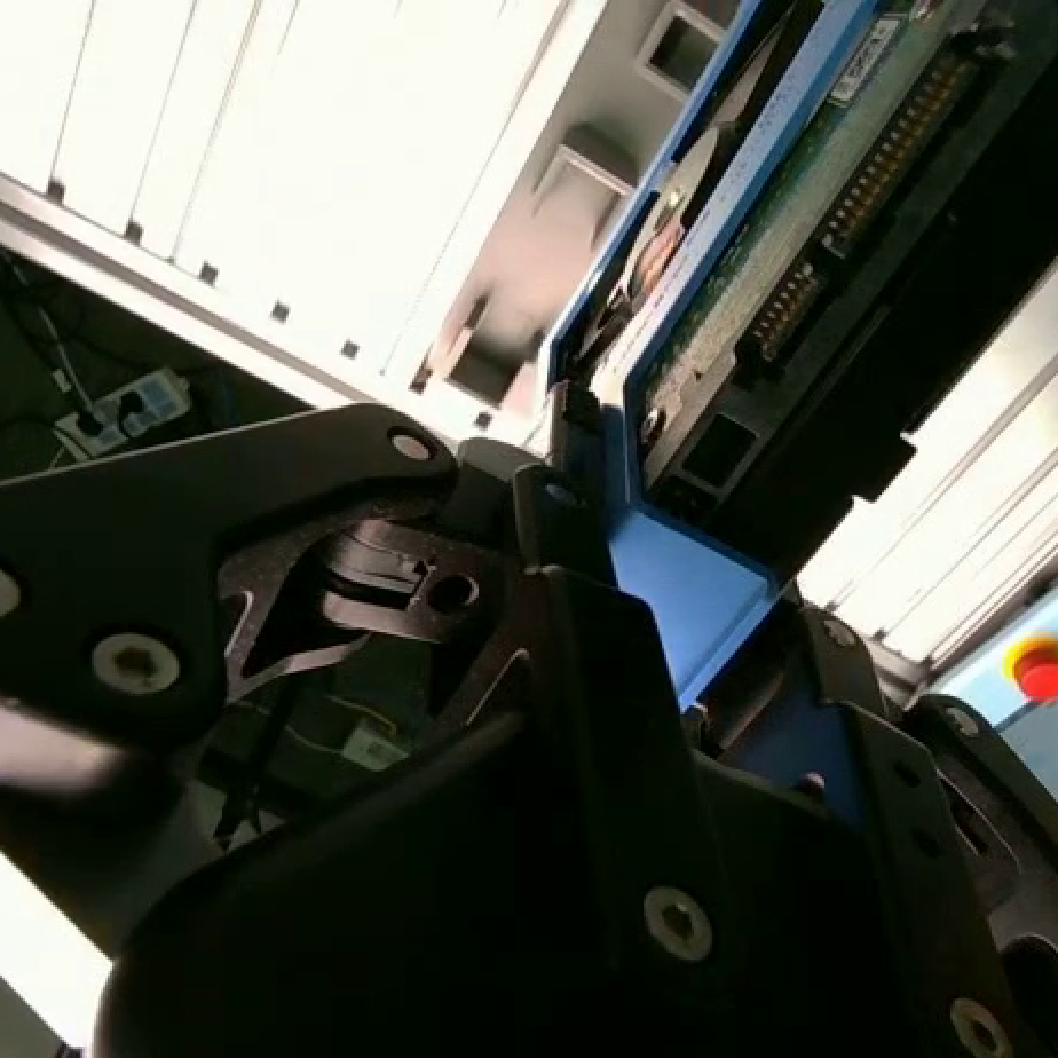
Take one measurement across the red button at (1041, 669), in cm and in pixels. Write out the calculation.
Actual size ~ 3.1 cm
Endpoints: (1032, 651), (1056, 700)
Size in the image = sqrt((1056 - 1032)**2 + (700 - 651)**2) = 55 px
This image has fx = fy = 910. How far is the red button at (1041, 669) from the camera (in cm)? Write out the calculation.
Distance from the camera = focal length * actual size / size in the image = 910 * 3.1 / 55 = 51.3 cm
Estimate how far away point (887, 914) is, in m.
0.080
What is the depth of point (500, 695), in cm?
9.5
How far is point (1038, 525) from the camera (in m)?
0.519
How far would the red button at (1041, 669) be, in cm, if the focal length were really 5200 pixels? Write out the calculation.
Distance from the camera = focal length * actual size / size in the image = 5200 * 3.1 / 55 = 293.1 cm
